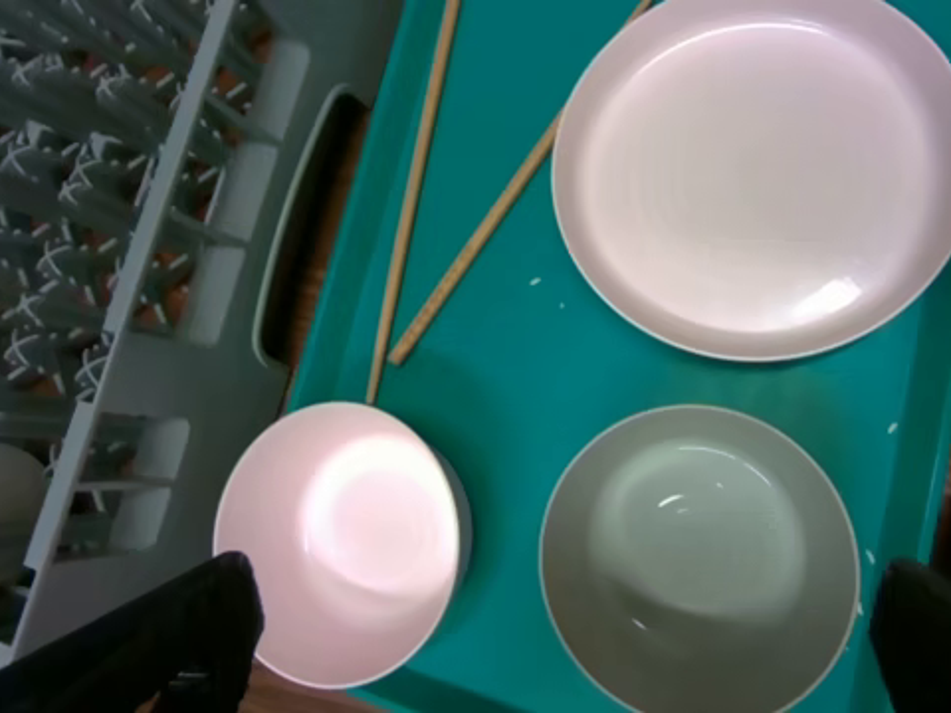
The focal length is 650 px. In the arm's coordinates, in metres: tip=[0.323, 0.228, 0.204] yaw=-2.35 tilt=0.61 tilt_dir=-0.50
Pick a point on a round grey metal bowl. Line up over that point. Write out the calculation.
Round grey metal bowl: at (702, 555)
Spot straight below the gripper: (651, 500)
Gap right in the image ≈ 0.022 m
Gap up in the image ≈ -0.024 m
Image right, in the arm's axes = (cos(yaw), sin(yaw)) = (cos(-2.35), sin(-2.35)) = (-0.703, -0.711)
Image up, in the arm's axes = (-sin(yaw), cos(yaw)) = (0.711, -0.703)
Move = gap right * image right + gap up * image up = 0.022 * (-0.703, -0.711) + (-0.024) * (0.711, -0.703) = (-0.033, 0.001) m
Target = tip + move = (0.323, 0.228) + (-0.033, 0.001) = (0.290, 0.229) m
Length of the move = sqrt((-0.033)^2 + 0.001^2) = 0.033 m
Lined up already (within 0.02 m)? 0.033 >= 0.02, so no
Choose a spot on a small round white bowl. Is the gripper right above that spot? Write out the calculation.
Small round white bowl: at (345, 521)
Spot straight below the gripper: (651, 500)
Gap right in the image ≈ -0.149 m
Gap up in the image ≈ -0.014 m
Image right, in the arm's axes = (cos(yaw), sin(yaw)) = (cos(-2.35), sin(-2.35)) = (-0.703, -0.711)
Image up, in the arm's axes = (-sin(yaw), cos(yaw)) = (0.711, -0.703)
Move = gap right * image right + gap up * image up = -0.149 * (-0.703, -0.711) + (-0.014) * (0.711, -0.703) = (0.095, 0.116) m
Target = tip + move = (0.323, 0.228) + (0.095, 0.116) = (0.418, 0.344) m
Length of the move = sqrt(0.095^2 + 0.116^2) = 0.150 m
Lined up (within 0.02 m)? 0.150 >= 0.02, so no
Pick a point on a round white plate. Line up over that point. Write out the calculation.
Round white plate: at (763, 169)
Spot straight below the gripper: (651, 500)
Gap right in the image ≈ 0.055 m
Gap up in the image ≈ 0.153 m
Image right, in the arm's axes = (cos(yaw), sin(yaw)) = (cos(-2.35), sin(-2.35)) = (-0.703, -0.711)
Image up, in the arm's axes = (-sin(yaw), cos(yaw)) = (0.711, -0.703)
Move = gap right * image right + gap up * image up = 0.055 * (-0.703, -0.711) + 0.153 * (0.711, -0.703) = (0.070, -0.147) m
Target = tip + move = (0.323, 0.228) + (0.070, -0.147) = (0.393, 0.081) m
Length of the move = sqrt(0.070^2 + (-0.147)^2) = 0.163 m
Lined up already (within 0.02 m)? 0.163 >= 0.02, so no
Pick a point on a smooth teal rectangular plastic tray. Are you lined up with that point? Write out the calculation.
Smooth teal rectangular plastic tray: at (531, 369)
Spot straight below the gripper: (651, 500)
Gap right in the image ≈ -0.058 m
Gap up in the image ≈ 0.061 m
Image right, in the arm's axes = (cos(yaw), sin(yaw)) = (cos(-2.35), sin(-2.35)) = (-0.703, -0.711)
Image up, in the arm's axes = (-sin(yaw), cos(yaw)) = (0.711, -0.703)
Move = gap right * image right + gap up * image up = -0.058 * (-0.703, -0.711) + 0.061 * (0.711, -0.703) = (0.084, -0.002) m
Target = tip + move = (0.323, 0.228) + (0.084, -0.002) = (0.407, 0.226) m
Length of the move = sqrt(0.084^2 + (-0.002)^2) = 0.084 m
Lined up (within 0.02 m)? 0.084 >= 0.02, so no
